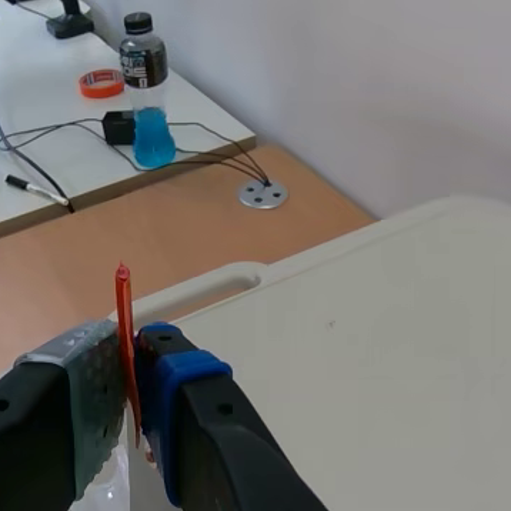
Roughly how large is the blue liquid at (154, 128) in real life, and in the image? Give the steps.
Physical size: about 9.1 cm
Edges: (154, 107), (154, 167)
Apparent size = 167 - 107 = 60 px
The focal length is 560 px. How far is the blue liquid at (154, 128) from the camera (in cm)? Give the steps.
Depth = focal length * physical size / apparent size = 560 * 9.1 / 60 = 84.9 cm
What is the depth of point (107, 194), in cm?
88.3
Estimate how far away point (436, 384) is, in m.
0.335
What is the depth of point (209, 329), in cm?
37.7
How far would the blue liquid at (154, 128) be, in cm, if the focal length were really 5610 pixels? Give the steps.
Depth = focal length * physical size / apparent size = 5610 * 9.1 / 60 = 850.9 cm
